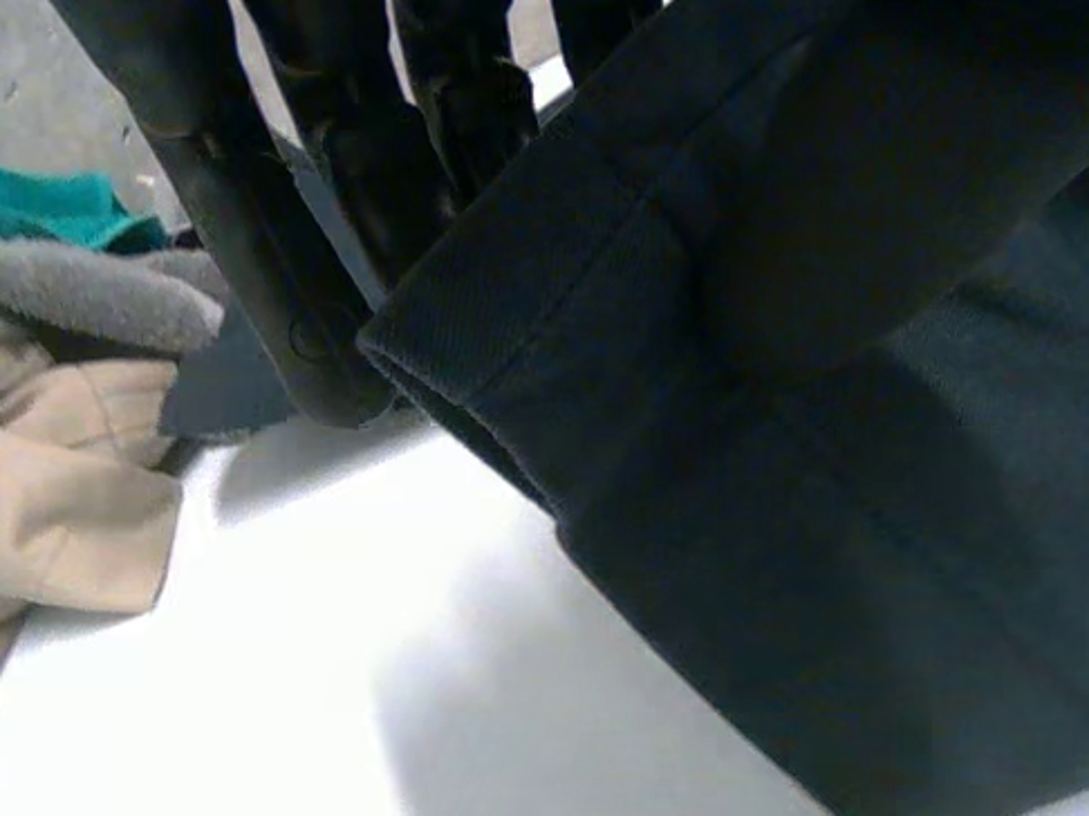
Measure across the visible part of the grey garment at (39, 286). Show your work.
Physical size: about 3.0 cm
Opposite edges: (37, 324), (43, 242)
Apparent size = sqrt((43 - 37)^2 + (324 - 242)^2) = 82 px
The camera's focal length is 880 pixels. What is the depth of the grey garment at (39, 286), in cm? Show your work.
Distance = focal length * physical size / apparent size = 880 * 3.0 / 82 = 32.2 cm
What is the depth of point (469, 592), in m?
0.230
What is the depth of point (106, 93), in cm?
56.6
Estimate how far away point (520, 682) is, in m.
0.200
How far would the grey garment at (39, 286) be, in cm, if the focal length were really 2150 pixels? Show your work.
Distance = focal length * physical size / apparent size = 2150 * 3.0 / 82 = 78.7 cm
